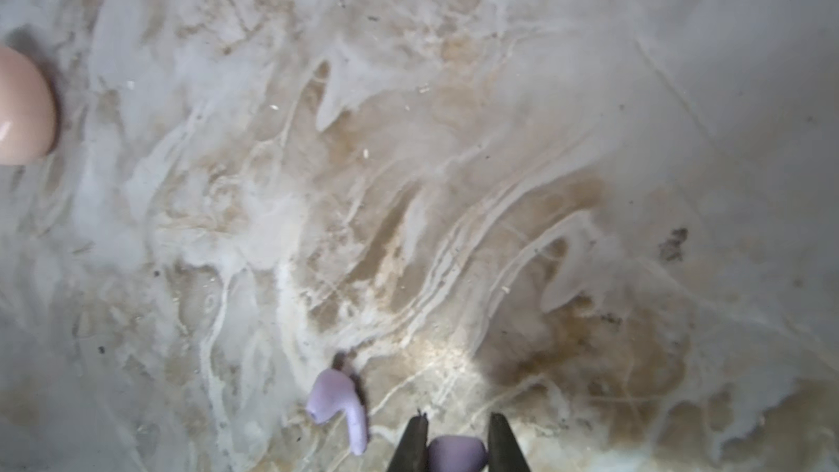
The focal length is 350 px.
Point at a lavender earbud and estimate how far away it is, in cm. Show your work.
Position in the image: (334, 394)
Endpoints: (313, 384), (366, 428)
Apparent size = sqrt((366 - 313)^2 + (428 - 384)^2) = 69 px
Real size: about 2.6 cm
Depth = focal length * real size / apparent size = 350 * 2.6 / 69 = 13.2 cm
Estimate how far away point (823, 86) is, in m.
0.080
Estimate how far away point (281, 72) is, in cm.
12.4
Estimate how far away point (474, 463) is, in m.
0.089
